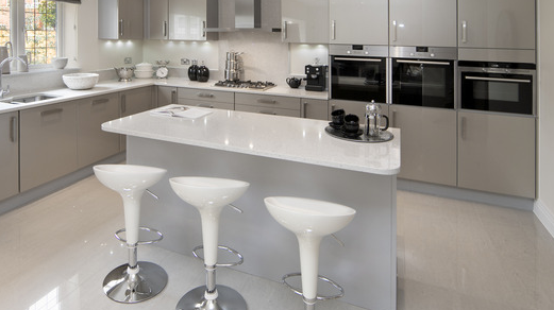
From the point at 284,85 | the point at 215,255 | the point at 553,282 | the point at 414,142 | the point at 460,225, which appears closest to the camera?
the point at 215,255

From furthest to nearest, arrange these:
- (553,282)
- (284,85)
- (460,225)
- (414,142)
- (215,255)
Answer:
(284,85) > (414,142) > (460,225) > (553,282) > (215,255)

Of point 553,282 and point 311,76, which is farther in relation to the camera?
point 311,76

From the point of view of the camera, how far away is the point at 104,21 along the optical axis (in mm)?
5345

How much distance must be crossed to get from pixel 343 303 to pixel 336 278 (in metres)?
0.15

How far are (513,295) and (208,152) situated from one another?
6.78 ft

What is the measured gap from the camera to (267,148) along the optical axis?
7.79 feet

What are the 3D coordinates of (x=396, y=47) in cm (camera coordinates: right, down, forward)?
(119, -108, 445)

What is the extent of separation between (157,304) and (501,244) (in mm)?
2594

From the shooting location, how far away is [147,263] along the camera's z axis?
2.93m

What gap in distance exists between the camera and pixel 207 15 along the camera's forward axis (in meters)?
5.52

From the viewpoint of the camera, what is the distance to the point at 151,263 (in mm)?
2943

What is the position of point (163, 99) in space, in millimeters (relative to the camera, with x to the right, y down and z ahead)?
(-1508, -739, 5681)

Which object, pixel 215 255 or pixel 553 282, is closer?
pixel 215 255

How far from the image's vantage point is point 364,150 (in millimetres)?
2421

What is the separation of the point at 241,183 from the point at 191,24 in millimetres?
3872

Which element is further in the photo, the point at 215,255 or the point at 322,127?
the point at 322,127

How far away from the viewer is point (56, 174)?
166 inches

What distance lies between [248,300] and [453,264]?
1.49 m

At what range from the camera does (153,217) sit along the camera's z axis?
3179mm

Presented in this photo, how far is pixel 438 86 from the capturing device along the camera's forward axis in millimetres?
4370

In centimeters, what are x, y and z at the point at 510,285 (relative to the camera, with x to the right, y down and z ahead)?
(147, 82, 287)

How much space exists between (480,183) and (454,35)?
1432 mm
